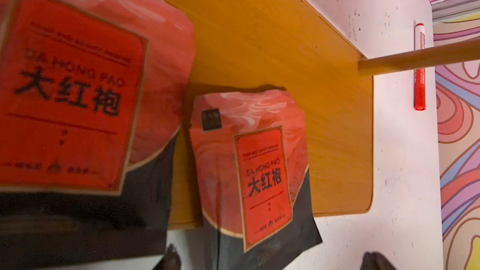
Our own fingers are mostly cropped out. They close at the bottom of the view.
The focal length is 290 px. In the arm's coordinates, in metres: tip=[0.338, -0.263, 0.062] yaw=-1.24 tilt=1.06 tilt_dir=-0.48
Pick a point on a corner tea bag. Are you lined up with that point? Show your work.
Corner tea bag: pixel (14, 67)
Where the gripper would land, going straight down: (185, 244)
Gap right in the image ≈ -0.066 m
Gap up in the image ≈ 0.055 m
Image right, in the arm's axes = (cos(yaw), sin(yaw)) = (cos(-1.24), sin(-1.24)) = (0.325, -0.946)
Image up, in the arm's axes = (-sin(yaw), cos(yaw)) = (0.946, 0.325)
Move = gap right × image right + gap up × image up = -0.066 × (0.325, -0.946) + 0.055 × (0.946, 0.325) = (0.031, 0.080) m
Target = tip + move = (0.338, -0.263) + (0.031, 0.080) = (0.369, -0.183) m
Distance to move = √(0.031² + 0.080²) = 0.086 m
Lined up (within 0.02 m)? 0.086 ≥ 0.02, so no
